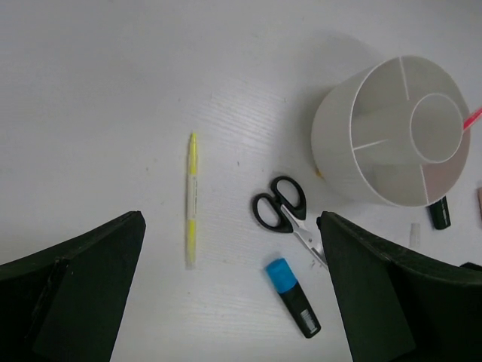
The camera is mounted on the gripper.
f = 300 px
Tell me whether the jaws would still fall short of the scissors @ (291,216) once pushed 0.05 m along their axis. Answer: Yes
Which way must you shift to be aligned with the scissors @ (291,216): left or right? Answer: right
